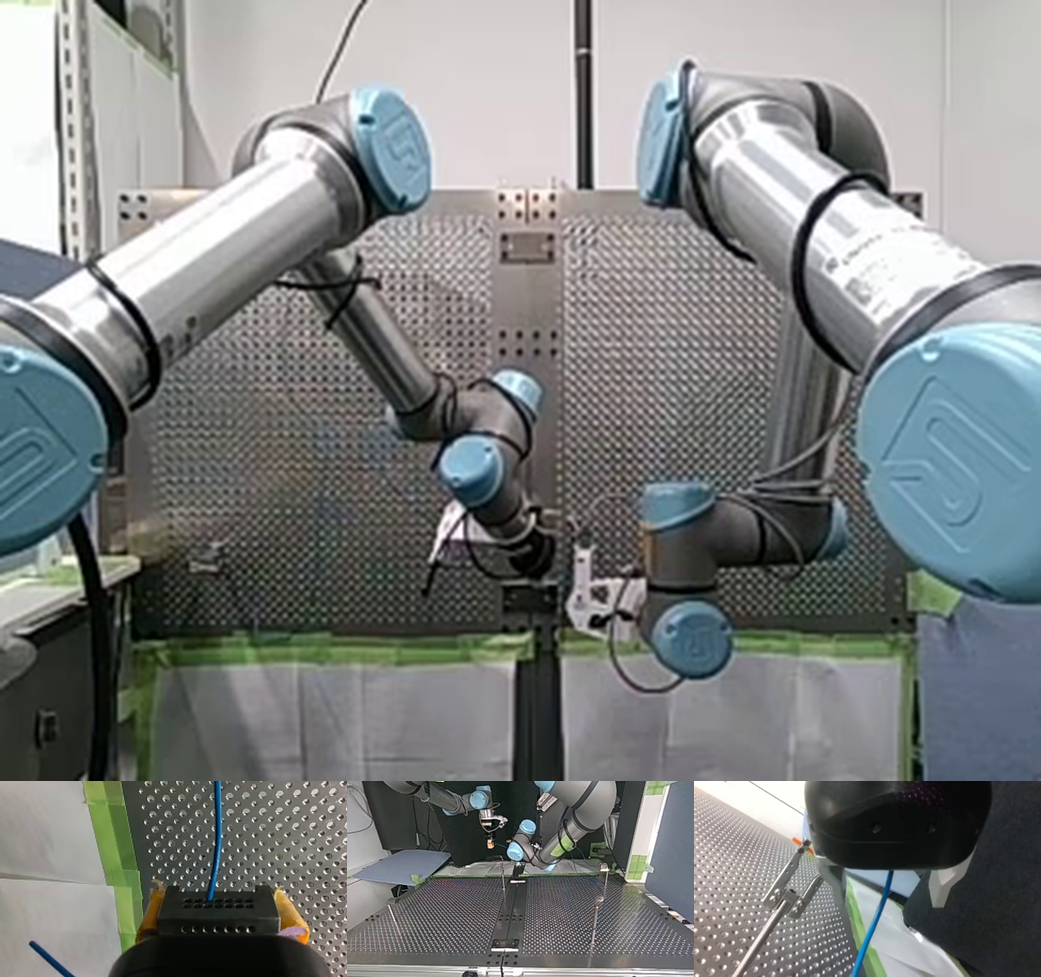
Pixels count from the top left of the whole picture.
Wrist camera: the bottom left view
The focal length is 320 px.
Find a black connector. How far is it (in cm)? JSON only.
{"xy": [225, 922], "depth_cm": 11.3}
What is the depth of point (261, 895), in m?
0.128
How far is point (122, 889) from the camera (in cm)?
46.4
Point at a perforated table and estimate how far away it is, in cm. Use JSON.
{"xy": [316, 843], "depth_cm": 39.9}
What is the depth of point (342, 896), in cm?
42.7
